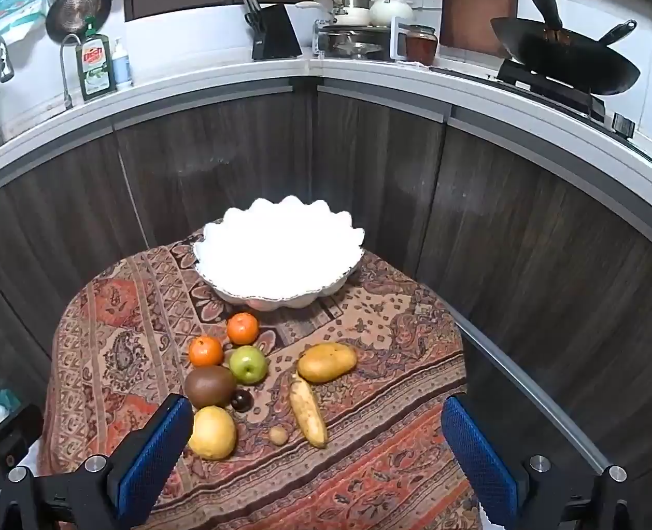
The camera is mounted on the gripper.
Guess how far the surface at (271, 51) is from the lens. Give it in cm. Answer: 95.7cm
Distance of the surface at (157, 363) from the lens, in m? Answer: 0.397m
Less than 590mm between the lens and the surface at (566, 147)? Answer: yes
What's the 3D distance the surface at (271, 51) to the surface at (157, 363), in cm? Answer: 107.6cm
